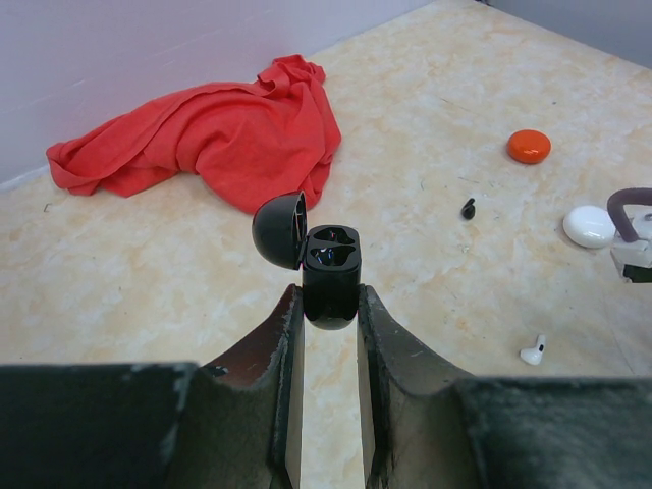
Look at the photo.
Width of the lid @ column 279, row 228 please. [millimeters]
19
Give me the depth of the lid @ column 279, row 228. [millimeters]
133
